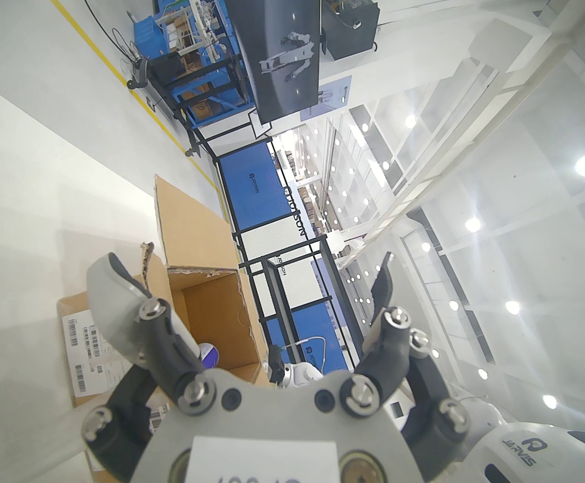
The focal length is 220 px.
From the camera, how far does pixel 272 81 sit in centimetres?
237.6

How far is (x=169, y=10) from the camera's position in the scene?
2.629 m

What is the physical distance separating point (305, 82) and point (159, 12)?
2290mm

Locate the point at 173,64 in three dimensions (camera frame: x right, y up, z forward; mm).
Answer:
(-1023, 1745, 2004)

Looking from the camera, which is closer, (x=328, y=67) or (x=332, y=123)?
(x=328, y=67)

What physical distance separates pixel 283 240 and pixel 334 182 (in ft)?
8.687

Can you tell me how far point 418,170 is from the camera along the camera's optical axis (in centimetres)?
432.8

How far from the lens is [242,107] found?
3.103 meters

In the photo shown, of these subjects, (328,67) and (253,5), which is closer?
(253,5)

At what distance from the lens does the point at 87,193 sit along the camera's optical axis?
361 millimetres

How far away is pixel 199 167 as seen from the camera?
10.033 feet

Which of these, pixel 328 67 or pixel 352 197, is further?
pixel 352 197

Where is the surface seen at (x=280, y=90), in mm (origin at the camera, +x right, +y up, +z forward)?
(10, 1810, 2501)

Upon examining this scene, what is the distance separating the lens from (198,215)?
1.224ft

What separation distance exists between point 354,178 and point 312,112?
6.894 ft

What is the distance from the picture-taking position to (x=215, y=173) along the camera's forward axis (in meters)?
3.747

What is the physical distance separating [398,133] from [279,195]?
9.848 feet

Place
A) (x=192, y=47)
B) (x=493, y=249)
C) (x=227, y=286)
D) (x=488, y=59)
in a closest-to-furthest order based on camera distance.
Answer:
(x=227, y=286)
(x=192, y=47)
(x=488, y=59)
(x=493, y=249)

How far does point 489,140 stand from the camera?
4.213 m

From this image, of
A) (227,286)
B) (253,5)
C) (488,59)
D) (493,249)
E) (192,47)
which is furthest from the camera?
(493,249)

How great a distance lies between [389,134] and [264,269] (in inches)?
185.79

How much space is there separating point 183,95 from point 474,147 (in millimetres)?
5359

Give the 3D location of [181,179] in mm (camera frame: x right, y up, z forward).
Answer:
(-1080, 723, 2378)
